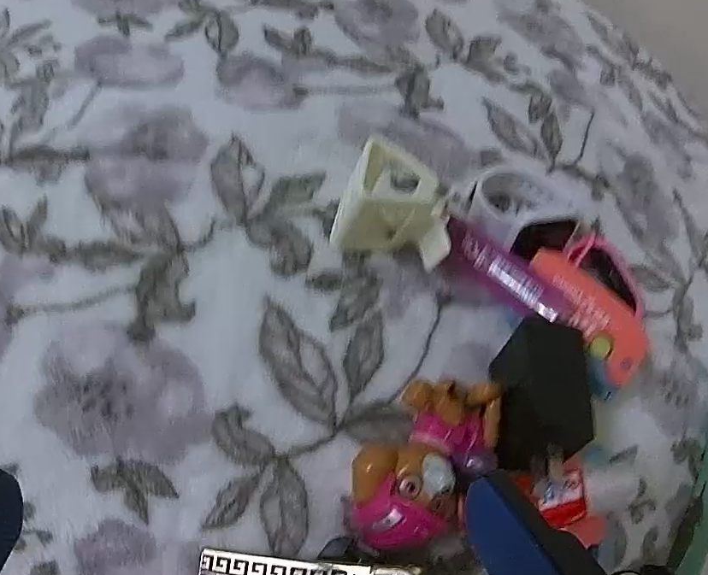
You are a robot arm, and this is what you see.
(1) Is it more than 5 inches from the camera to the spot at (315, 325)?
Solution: yes
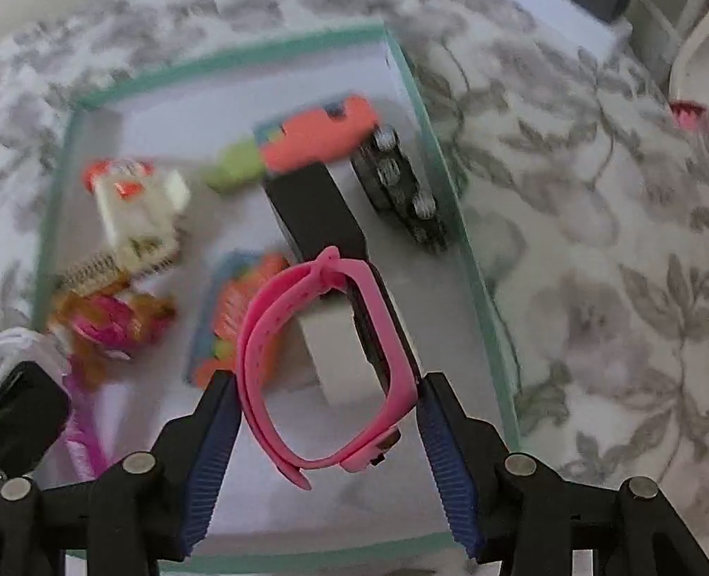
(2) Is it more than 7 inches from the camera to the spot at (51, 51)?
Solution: yes
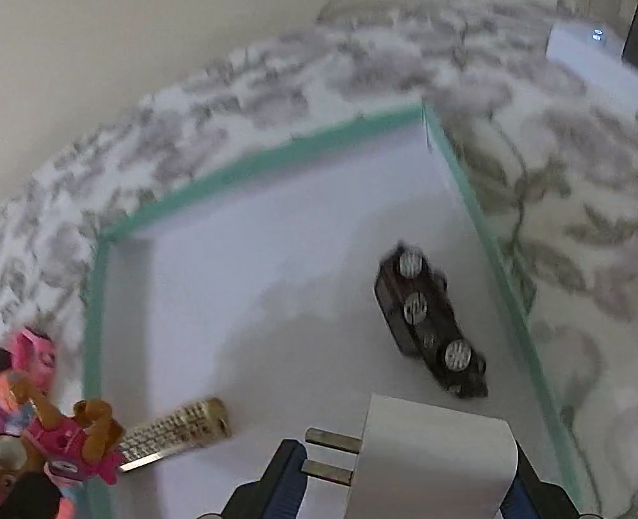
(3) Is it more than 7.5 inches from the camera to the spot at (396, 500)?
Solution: no
